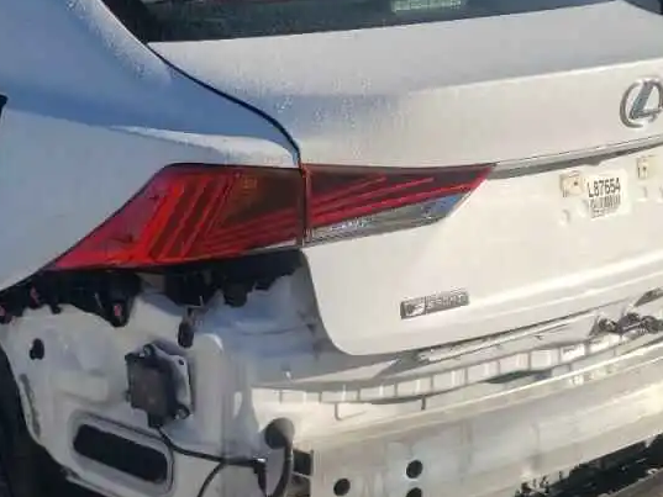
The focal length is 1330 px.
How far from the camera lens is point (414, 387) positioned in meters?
2.32

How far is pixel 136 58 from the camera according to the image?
243 centimetres

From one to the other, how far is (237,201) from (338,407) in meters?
0.39

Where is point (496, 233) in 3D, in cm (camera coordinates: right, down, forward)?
(29, -3, 238)

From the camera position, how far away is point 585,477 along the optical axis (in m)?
2.76

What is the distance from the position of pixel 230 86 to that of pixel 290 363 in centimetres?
50

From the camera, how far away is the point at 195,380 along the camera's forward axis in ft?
7.15

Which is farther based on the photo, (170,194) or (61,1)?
(61,1)

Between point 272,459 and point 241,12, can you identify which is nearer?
point 272,459

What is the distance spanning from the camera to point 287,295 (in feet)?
7.23

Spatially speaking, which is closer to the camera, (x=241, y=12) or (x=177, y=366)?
(x=177, y=366)

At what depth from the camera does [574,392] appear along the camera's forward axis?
251cm

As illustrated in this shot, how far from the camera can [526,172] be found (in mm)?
2434

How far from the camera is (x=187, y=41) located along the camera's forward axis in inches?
98.7

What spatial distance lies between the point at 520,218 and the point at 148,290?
68 centimetres

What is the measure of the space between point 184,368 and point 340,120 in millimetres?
486

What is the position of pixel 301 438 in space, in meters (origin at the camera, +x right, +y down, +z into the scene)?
(-0.05, 0.31, 2.19)

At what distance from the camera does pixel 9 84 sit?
2.56 metres

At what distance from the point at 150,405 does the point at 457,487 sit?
560mm

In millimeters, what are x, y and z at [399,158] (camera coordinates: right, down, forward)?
(113, -152, 2241)

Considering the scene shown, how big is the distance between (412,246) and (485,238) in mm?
159
